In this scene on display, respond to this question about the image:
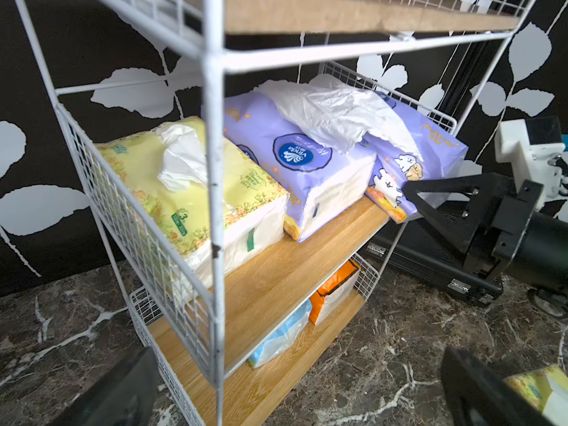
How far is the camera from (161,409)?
361 mm

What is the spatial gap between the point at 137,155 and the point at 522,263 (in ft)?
0.97

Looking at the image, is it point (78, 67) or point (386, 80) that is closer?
point (78, 67)

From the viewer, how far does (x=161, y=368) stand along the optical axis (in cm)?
37.4

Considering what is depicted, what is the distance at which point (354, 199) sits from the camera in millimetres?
260

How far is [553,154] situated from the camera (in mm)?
233

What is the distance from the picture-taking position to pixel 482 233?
223mm

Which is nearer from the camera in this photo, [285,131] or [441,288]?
[285,131]

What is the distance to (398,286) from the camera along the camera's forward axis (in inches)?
20.87

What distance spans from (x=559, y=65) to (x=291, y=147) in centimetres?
66.6

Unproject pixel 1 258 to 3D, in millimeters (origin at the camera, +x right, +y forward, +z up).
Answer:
(-392, 428, -59)

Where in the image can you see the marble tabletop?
[388,363]

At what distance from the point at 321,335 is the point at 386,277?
0.19 m

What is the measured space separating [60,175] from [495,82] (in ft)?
2.81

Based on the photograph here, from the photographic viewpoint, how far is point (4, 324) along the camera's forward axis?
407 millimetres

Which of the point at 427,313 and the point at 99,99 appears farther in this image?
the point at 427,313

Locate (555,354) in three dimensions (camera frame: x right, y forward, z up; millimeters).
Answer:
(480, 474, -234)

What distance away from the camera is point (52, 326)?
1.349 ft
